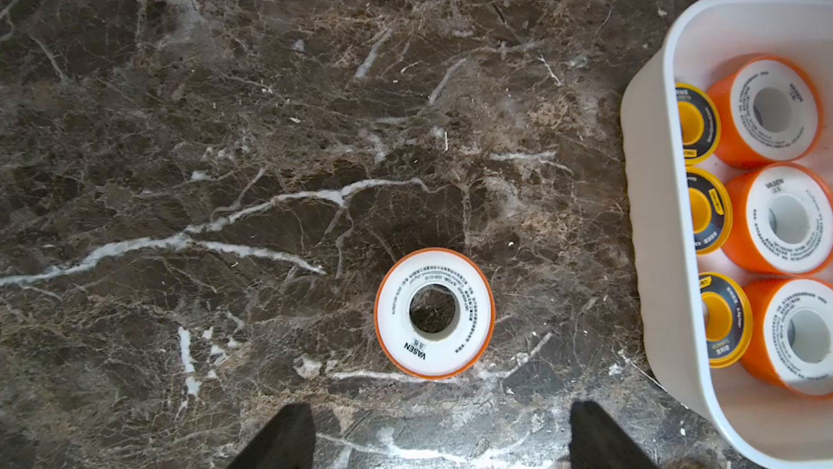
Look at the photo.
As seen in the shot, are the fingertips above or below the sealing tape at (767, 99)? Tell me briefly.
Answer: The fingertips appear below the sealing tape at (767, 99) in the shot.
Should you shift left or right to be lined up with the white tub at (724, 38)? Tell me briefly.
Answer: right
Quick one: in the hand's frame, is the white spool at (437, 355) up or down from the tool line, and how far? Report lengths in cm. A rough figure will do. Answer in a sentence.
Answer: Shift 8 cm down.
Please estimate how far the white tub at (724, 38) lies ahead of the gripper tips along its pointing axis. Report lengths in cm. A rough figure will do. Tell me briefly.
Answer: Looks like 19 cm.
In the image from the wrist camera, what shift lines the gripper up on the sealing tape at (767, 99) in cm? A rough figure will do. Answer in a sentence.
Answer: Translate 23 cm right and 4 cm up.
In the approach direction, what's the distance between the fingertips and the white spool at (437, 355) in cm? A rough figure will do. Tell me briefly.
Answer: Close to 9 cm.
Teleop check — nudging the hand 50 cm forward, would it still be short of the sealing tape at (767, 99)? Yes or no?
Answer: no
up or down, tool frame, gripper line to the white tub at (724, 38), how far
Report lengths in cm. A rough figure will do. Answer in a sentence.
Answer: Offset is 8 cm up.
